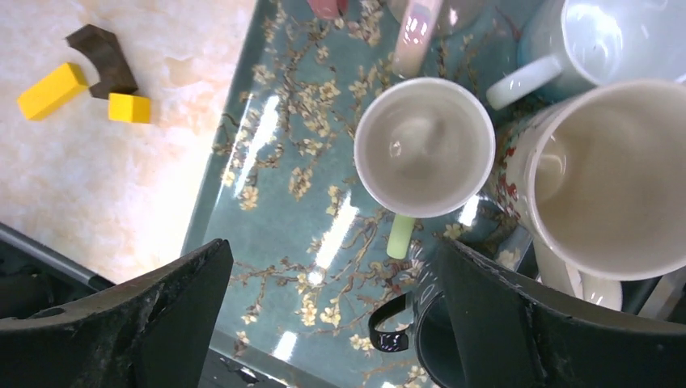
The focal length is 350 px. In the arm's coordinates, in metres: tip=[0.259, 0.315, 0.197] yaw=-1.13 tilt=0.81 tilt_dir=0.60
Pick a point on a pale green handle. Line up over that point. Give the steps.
Pale green handle: pixel (400, 237)
Going straight down, the gripper lands at: (369, 205)
Error right in the image: about 0.028 m
Error up in the image: about -0.011 m
Image right, in the arm's axes = (cos(yaw), sin(yaw)) = (cos(-1.13), sin(-1.13)) = (0.427, -0.904)
Image up, in the arm's axes = (-sin(yaw), cos(yaw)) = (0.904, 0.427)
Move = error right * image right + error up * image up = 0.028 * (0.427, -0.904) + (-0.011) * (0.904, 0.427) = (0.002, -0.030) m
Goal = tip + move = (0.259, 0.315) + (0.002, -0.030) = (0.261, 0.285) m
Distance to move = sqrt(0.002^2 + (-0.030)^2) = 0.030 m
Lined up before moving (within 0.02 m)? 0.030 >= 0.02, so no
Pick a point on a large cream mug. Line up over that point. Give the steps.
Large cream mug: pixel (599, 179)
Going straight down, the gripper lands at: (369, 205)
Error right in the image: about 0.165 m
Error up in the image: about 0.026 m
Image right, in the arm's axes = (cos(yaw), sin(yaw)) = (cos(-1.13), sin(-1.13)) = (0.427, -0.904)
Image up, in the arm's axes = (-sin(yaw), cos(yaw)) = (0.904, 0.427)
Move = error right * image right + error up * image up = 0.165 * (0.427, -0.904) + 0.026 * (0.904, 0.427) = (0.094, -0.138) m
Goal = tip + move = (0.259, 0.315) + (0.094, -0.138) = (0.353, 0.177) m
Distance to move = sqrt(0.094^2 + (-0.138)^2) = 0.167 m
Lined up before moving (within 0.02 m)? 0.167 >= 0.02, so no
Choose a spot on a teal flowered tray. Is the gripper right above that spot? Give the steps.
Teal flowered tray: pixel (268, 203)
Going straight down, the gripper lands at: (369, 205)
Error right in the image: about -0.097 m
Error up in the image: about 0.000 m
Image right, in the arm's axes = (cos(yaw), sin(yaw)) = (cos(-1.13), sin(-1.13)) = (0.427, -0.904)
Image up, in the arm's axes = (-sin(yaw), cos(yaw)) = (0.904, 0.427)
Move = error right * image right + error up * image up = -0.097 * (0.427, -0.904) + 0.000 * (0.904, 0.427) = (-0.041, 0.088) m
Goal = tip + move = (0.259, 0.315) + (-0.041, 0.088) = (0.218, 0.403) m
Distance to move = sqrt((-0.041)^2 + 0.088^2) = 0.097 m
Lined up (within 0.02 m)? 0.097 >= 0.02, so no
